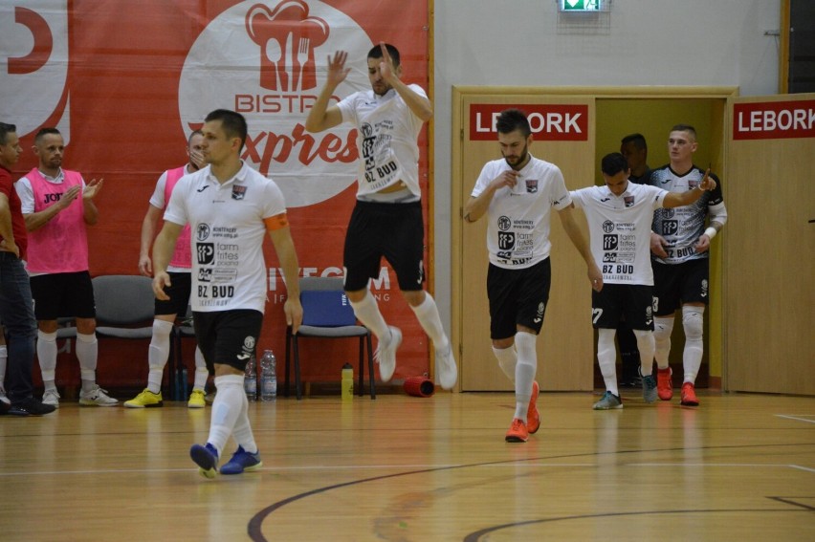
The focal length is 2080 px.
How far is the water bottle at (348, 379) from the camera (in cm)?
1942.2
